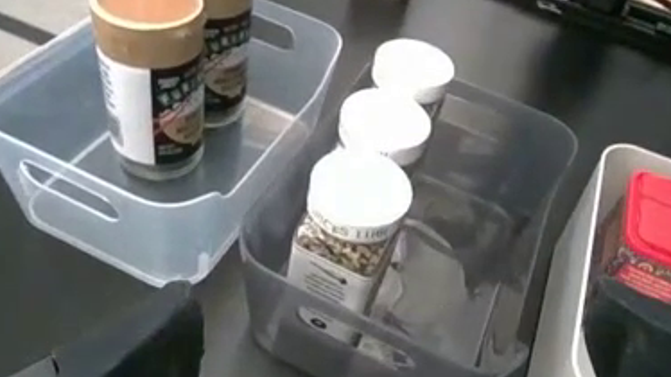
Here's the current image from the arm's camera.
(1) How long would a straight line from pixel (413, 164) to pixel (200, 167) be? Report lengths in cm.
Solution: It comes to 17.0 centimetres.
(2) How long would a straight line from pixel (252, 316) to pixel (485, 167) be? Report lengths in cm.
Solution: It comes to 19.4 centimetres.
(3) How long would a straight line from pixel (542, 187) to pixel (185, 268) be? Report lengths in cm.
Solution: It comes to 22.5 centimetres.
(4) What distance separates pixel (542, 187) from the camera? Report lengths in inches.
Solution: I'd estimate 14.6 inches.
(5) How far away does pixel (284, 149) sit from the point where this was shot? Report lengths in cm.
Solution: The camera is 36.7 centimetres from pixel (284, 149).
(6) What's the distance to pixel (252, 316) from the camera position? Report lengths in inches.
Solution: Close to 11.7 inches.
